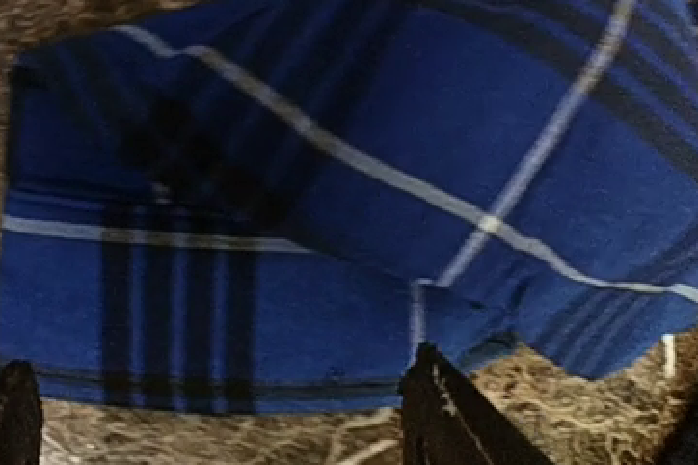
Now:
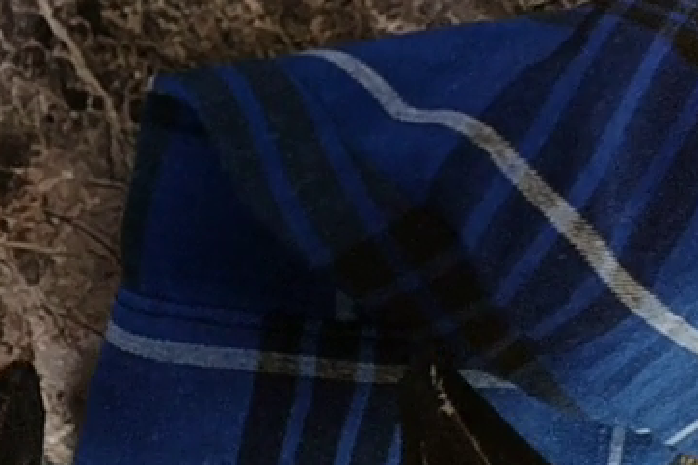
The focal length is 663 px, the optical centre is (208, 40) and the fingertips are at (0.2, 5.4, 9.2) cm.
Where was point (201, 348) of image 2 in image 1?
[62, 224]
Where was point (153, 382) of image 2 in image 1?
[33, 252]
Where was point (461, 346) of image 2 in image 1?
[223, 202]
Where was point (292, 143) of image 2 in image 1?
[93, 79]
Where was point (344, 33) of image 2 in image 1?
[140, 14]
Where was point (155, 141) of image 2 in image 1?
[20, 96]
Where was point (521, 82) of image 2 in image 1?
[243, 22]
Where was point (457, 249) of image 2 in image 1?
[194, 125]
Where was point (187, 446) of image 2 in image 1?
[64, 300]
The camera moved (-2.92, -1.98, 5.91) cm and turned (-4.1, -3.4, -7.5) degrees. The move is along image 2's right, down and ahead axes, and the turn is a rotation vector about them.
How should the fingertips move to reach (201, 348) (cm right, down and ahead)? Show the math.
In image 1: (62, 224)
Lens distortion: too large to triangulate
Depth by eye ≈ 9.4 cm
Right of the camera ≈ -0.1 cm
Down from the camera ≈ 4.7 cm
From the fingertips = (right, down, depth) - fingertips = (-0.1, 4.7, 9.4) - (0.2, 5.4, 9.2) = (-0.3, -0.7, 0.2) cm
Is that point where the fingertips would close? yes
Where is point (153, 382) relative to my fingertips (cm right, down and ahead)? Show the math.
In image 1: (33, 252)
Lens distortion: too large to triangulate
Depth by eye ≈ 9.4 cm
Right of the camera ≈ -0.9 cm
Down from the camera ≈ 5.3 cm
From the fingertips = (right, down, depth) - fingertips = (-0.9, 5.3, 9.4) - (0.2, 5.4, 9.2) = (-1.1, -0.1, 0.2) cm
Is that point where the fingertips would close? yes
